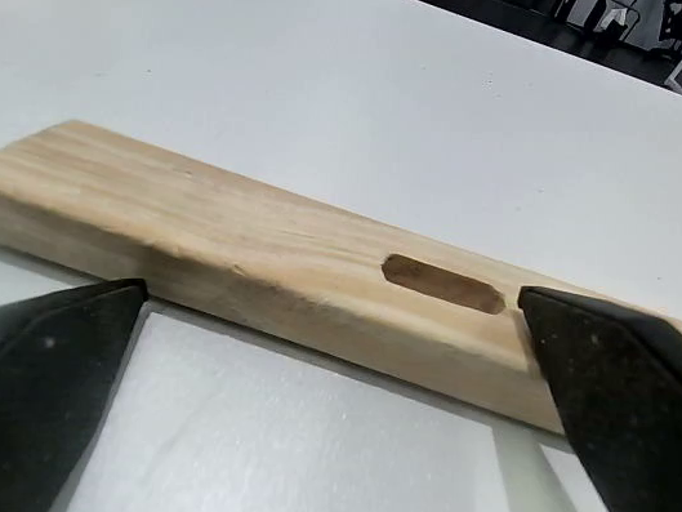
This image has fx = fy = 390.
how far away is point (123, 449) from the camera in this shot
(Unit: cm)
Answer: 8.1
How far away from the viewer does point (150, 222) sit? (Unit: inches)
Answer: 3.7
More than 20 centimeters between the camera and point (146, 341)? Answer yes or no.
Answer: No.
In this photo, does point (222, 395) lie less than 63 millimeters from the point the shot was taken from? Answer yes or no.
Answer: No.
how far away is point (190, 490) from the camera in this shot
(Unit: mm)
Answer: 78
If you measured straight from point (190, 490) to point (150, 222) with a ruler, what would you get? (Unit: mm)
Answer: 60
